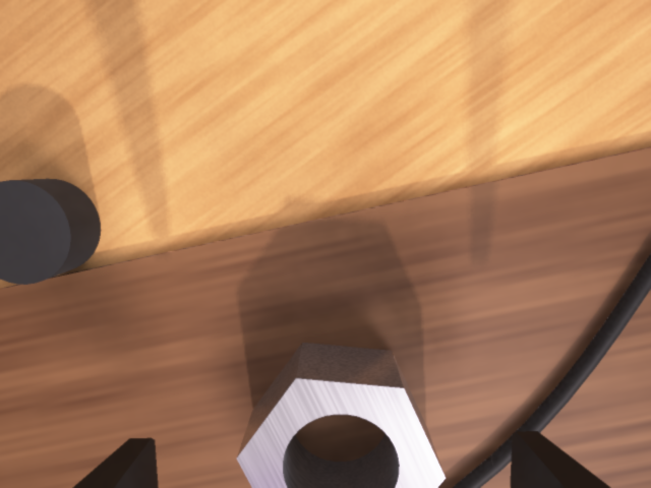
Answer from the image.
> How far apart, point to point, are the nut at x=332, y=391 and the cap at x=45, y=229?
A. 0.071 metres
B. 0.151 metres
A
> Determine the distance from point x=201, y=25 to point x=286, y=481.
A. 0.064 metres
B. 0.103 metres
B
> Along the viewing direction, how far away is the nut at x=332, y=391?
A. 0.097 metres
B. 0.144 metres
A
> Could you estimate how far the cap at x=45, y=229 is from the camera?
A. 0.273 metres
B. 0.166 metres
C. 0.101 metres
C
> Find the real distance, not the image one, between point x=154, y=209 and point x=401, y=54.
A. 0.069 metres
B. 0.115 metres
A
> How far from the camera would you say point x=78, y=226 is?
A. 0.164 metres
B. 0.043 metres
C. 0.067 metres
D. 0.105 metres
D
